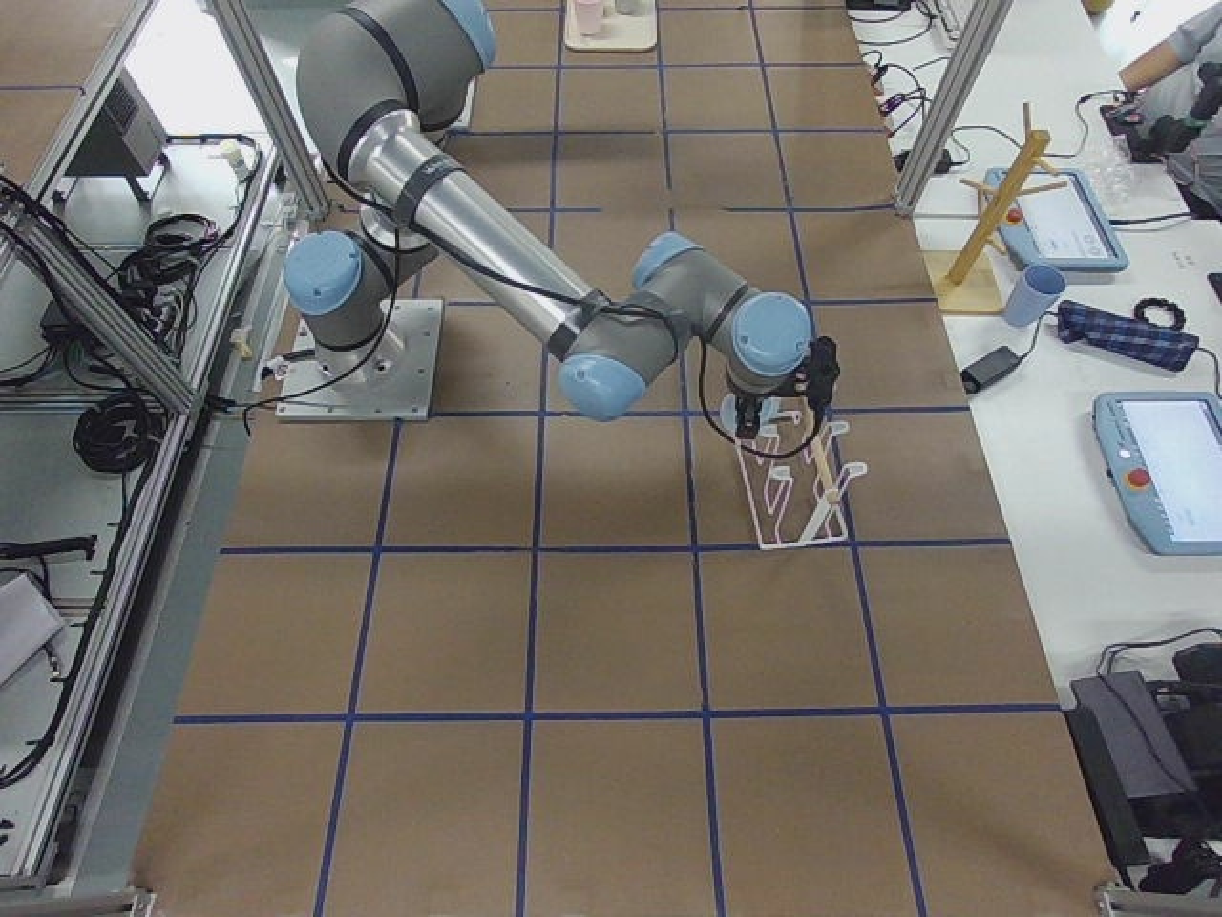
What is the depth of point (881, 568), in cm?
103.9
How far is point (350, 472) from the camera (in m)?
1.125
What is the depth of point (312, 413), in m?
1.174
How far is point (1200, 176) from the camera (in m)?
1.752
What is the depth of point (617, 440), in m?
1.154
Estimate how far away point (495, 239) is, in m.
0.667
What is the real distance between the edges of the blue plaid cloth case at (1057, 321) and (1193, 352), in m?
0.227
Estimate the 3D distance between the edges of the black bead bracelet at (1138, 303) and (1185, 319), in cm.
8.2
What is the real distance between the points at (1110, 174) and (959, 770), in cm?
137.0
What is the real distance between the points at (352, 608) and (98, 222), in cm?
208.8
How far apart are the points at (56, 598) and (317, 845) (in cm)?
126.0
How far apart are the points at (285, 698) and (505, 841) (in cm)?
35.4
